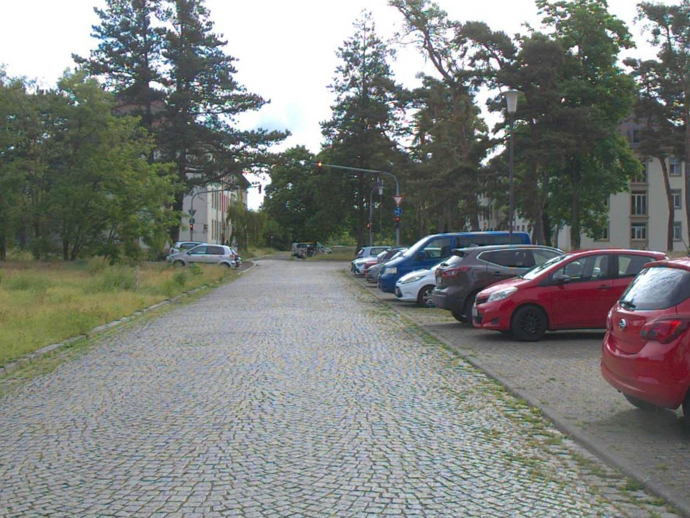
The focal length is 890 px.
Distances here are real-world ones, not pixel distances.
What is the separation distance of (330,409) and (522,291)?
7281 mm

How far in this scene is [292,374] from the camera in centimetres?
1058

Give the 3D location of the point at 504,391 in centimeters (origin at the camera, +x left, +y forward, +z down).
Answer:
(-179, 996, 141)

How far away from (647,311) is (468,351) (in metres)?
5.87

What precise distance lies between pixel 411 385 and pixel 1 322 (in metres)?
9.89

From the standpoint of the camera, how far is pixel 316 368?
1106cm

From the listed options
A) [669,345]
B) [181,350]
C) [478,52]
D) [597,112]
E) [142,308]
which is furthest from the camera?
[597,112]

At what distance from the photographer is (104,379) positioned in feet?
34.3

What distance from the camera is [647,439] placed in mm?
7409

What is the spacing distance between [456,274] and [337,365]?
6656mm

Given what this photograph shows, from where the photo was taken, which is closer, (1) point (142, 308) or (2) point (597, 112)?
(1) point (142, 308)

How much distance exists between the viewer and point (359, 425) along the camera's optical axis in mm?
7606

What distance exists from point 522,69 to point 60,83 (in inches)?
982

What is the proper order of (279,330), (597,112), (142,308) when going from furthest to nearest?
(597,112)
(142,308)
(279,330)

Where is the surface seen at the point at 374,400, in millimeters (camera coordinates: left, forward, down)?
(-295, 8851, 1333)

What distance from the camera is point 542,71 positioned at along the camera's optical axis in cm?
4806

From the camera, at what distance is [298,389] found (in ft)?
30.9

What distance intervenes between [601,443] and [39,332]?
33.9 feet

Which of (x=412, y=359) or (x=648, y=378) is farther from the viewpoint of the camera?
(x=412, y=359)

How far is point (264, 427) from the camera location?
7.62 m

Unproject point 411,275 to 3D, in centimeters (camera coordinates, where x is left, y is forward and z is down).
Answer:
(-183, 2433, 43)

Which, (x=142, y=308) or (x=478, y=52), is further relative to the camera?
(x=478, y=52)

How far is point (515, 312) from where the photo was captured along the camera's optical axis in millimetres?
15211
